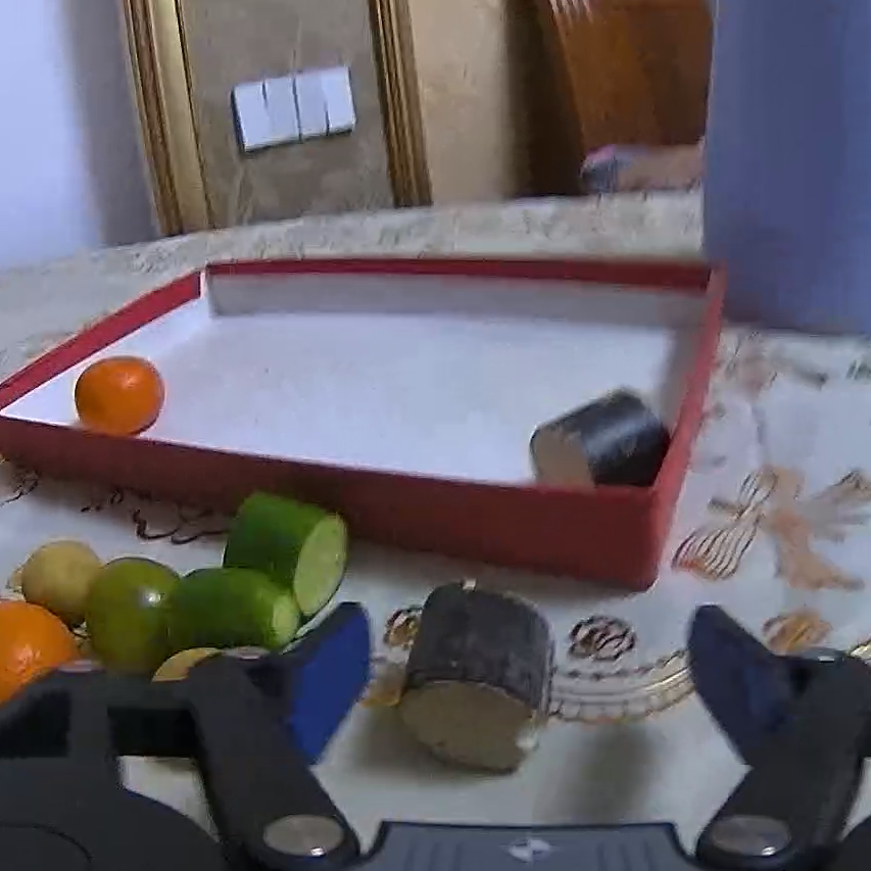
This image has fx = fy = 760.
<question>Compared to the red box near (x=375, y=390), which way vertically is the dark cylindrical chunk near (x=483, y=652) in the image, down or up?
A: up
B: down</question>
<answer>B</answer>
<question>If the fingers spread to 0.4 inches, is the dark cylindrical chunk narrow enough for them?
A: No
B: Yes</question>
<answer>A</answer>
<question>Does the dark cylindrical chunk have to move farther from or closer to the camera to get to the red box near (x=375, y=390)?
A: closer
B: farther</question>
<answer>B</answer>
